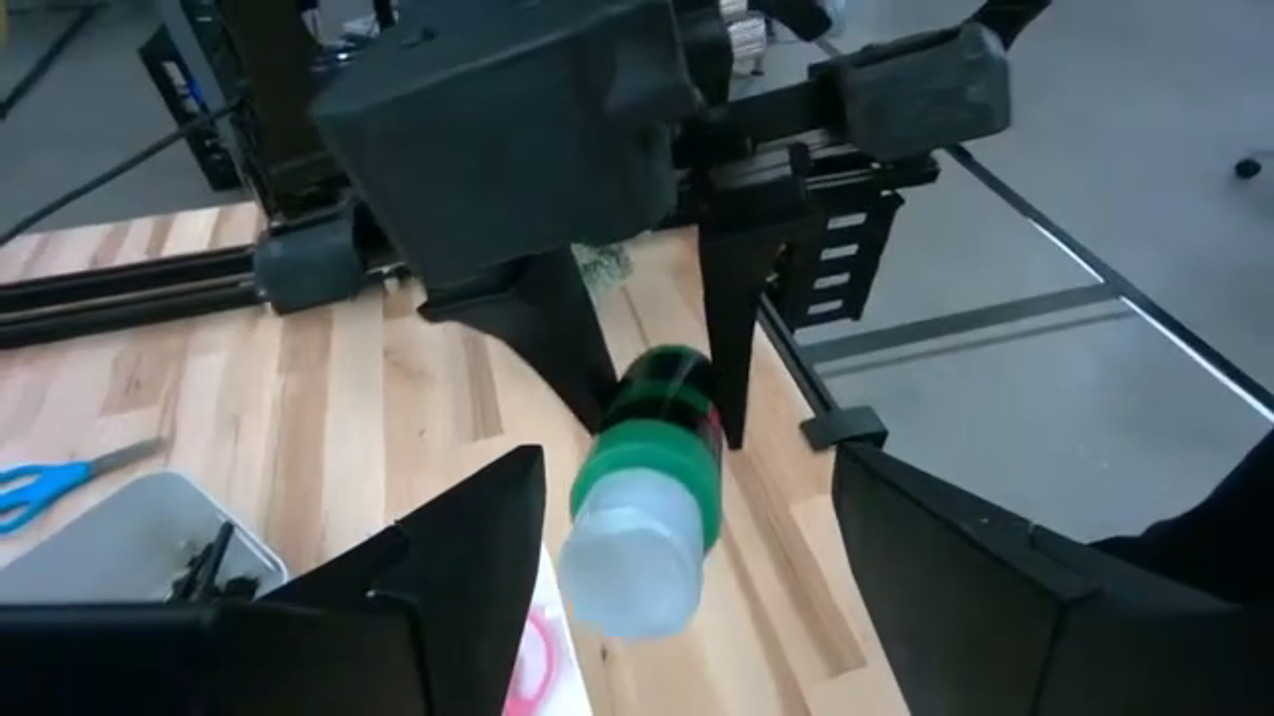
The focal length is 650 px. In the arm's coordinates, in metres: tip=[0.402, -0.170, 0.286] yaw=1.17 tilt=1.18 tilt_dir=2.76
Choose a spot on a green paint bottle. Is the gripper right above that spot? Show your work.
Green paint bottle: pixel (647, 480)
Spot straight below the gripper: (698, 525)
Offset right in the picture ≈ -0.009 m
Offset up in the picture ≈ 0.011 m
Picture right, in the arm's axes = (cos(yaw), sin(yaw)) = (cos(1.17), sin(1.17)) = (0.390, 0.921)
Picture up, in the arm's axes = (-sin(yaw), cos(yaw)) = (-0.921, 0.390)
Move = offset right · picture right + offset up · picture up = -0.009 · (0.390, 0.921) + 0.011 · (-0.921, 0.390) = (-0.014, -0.004) m
Goal = tip + move = (0.402, -0.170) + (-0.014, -0.004) = (0.388, -0.174) m
Length of the move = √((-0.014)² + (-0.004)²) = 0.015 m
Lined up (within 0.02 m)? 0.015 < 0.02, so yes
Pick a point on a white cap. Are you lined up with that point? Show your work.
White cap: pixel (630, 565)
Spot straight below the gripper: (698, 525)
Offset right in the picture ≈ -0.013 m
Offset up in the picture ≈ -0.006 m
Picture right, in the arm's axes = (cos(yaw), sin(yaw)) = (cos(1.17), sin(1.17)) = (0.390, 0.921)
Picture up, in the arm's axes = (-sin(yaw), cos(yaw)) = (-0.921, 0.390)
Move = offset right · picture right + offset up · picture up = -0.013 · (0.390, 0.921) + (-0.006) · (-0.921, 0.390) = (0.000, -0.014) m
Goal = tip + move = (0.402, -0.170) + (0.000, -0.014) = (0.402, -0.184) m
Length of the move = √(0.000² + (-0.014)²) = 0.014 m
Lined up (within 0.02 m)? 0.014 < 0.02, so yes
